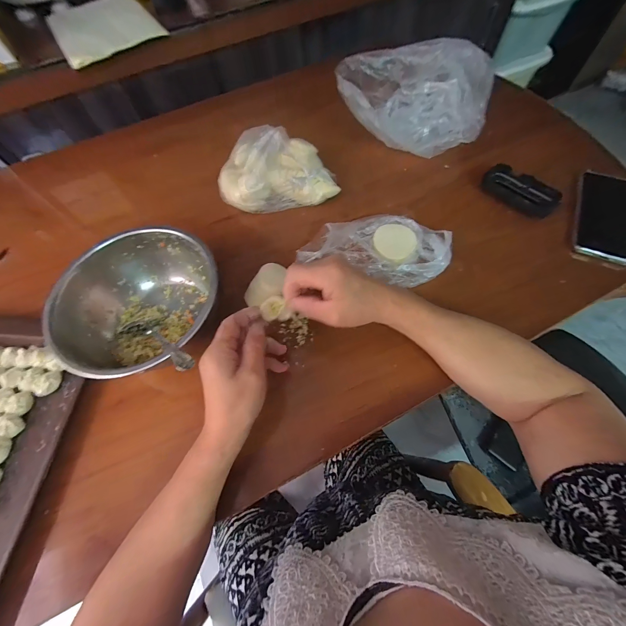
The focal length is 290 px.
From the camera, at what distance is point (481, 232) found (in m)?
0.467

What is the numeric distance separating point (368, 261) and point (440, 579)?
320mm

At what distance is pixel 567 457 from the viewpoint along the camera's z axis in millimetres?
245

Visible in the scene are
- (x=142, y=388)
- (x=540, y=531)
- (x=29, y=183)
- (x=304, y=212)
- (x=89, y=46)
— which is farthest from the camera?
(x=29, y=183)

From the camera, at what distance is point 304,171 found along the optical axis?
44.8cm

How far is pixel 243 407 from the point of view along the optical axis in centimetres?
26.4

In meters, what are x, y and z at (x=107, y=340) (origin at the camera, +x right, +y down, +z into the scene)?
(-0.262, 0.035, 0.367)

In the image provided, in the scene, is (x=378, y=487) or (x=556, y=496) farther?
(x=378, y=487)

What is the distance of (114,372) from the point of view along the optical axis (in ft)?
0.957

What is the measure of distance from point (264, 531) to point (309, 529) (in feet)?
0.919

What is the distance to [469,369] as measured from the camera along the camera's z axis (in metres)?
0.304

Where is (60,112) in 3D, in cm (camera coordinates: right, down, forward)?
(-54.7, -43.5, 62.3)

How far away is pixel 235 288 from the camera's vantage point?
41.4 cm

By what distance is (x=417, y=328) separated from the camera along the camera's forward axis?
1.013 feet

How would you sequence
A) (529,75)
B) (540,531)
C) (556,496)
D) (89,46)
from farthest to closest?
1. (529,75)
2. (89,46)
3. (556,496)
4. (540,531)

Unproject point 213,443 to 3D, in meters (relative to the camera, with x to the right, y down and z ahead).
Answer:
(-0.090, 0.118, 0.261)

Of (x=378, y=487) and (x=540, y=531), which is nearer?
(x=540, y=531)

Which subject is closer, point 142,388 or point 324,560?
point 324,560

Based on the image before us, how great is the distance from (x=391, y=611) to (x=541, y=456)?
19.4 centimetres

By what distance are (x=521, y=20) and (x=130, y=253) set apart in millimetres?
1516

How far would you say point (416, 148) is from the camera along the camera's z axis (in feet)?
1.632

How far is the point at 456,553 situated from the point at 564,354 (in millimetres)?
758

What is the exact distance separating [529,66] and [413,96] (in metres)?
1.132
